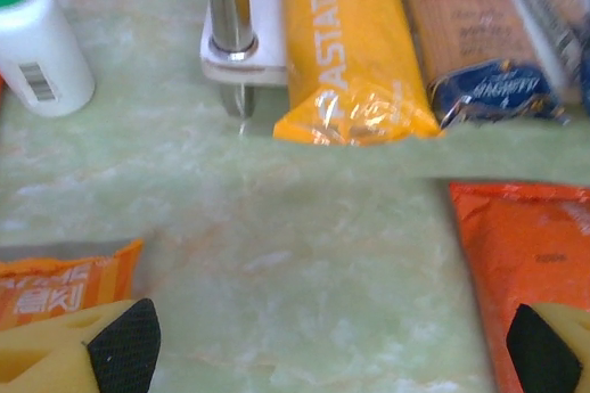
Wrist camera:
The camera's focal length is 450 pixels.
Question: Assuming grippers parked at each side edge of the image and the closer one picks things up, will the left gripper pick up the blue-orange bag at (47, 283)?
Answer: yes

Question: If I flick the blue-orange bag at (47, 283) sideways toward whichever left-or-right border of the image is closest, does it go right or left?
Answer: left

